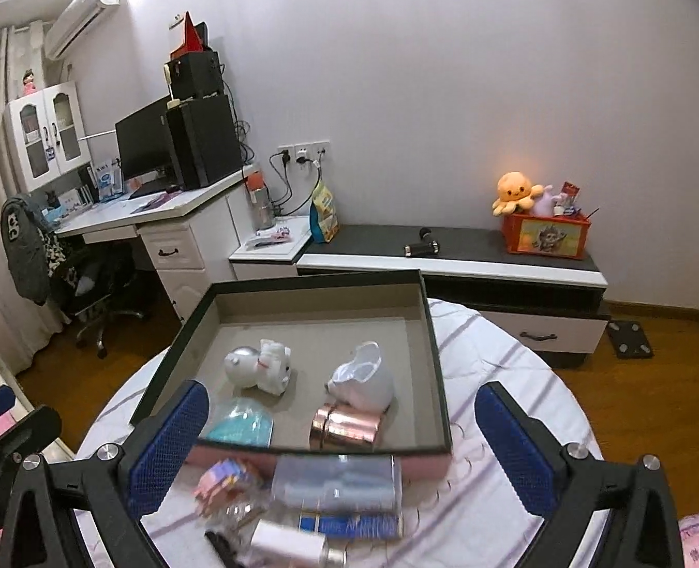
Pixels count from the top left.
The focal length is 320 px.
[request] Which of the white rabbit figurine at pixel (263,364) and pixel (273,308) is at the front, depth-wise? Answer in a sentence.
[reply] The nearer one is the white rabbit figurine at pixel (263,364).
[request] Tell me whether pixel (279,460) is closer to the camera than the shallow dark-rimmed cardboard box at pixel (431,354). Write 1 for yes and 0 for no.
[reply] 1
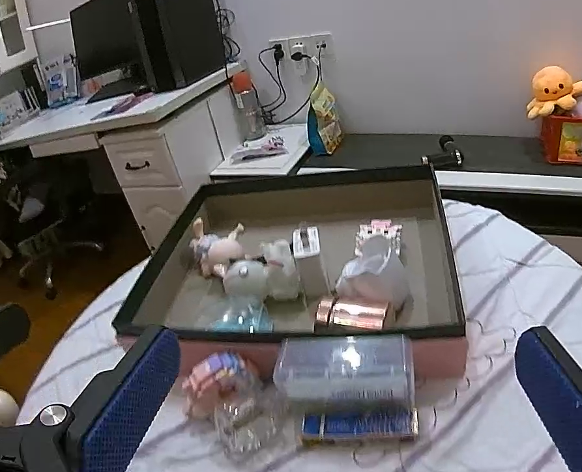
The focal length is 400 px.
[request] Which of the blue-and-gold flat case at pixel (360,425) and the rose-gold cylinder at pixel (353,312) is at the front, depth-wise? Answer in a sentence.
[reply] The nearer one is the blue-and-gold flat case.
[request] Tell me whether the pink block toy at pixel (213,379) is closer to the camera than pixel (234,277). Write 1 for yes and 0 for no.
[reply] 1
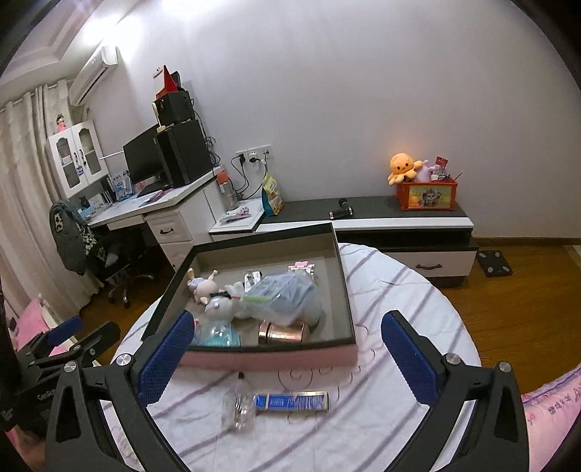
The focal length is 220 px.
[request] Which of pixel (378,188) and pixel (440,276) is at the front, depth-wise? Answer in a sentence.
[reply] The nearer one is pixel (440,276).
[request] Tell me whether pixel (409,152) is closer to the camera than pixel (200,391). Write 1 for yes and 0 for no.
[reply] 0
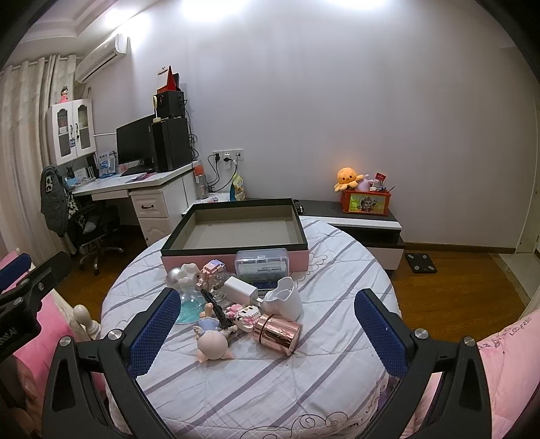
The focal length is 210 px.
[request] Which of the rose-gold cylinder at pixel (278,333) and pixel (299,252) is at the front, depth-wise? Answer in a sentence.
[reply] The nearer one is the rose-gold cylinder at pixel (278,333).
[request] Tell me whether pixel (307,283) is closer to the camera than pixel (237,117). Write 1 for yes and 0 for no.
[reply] 1
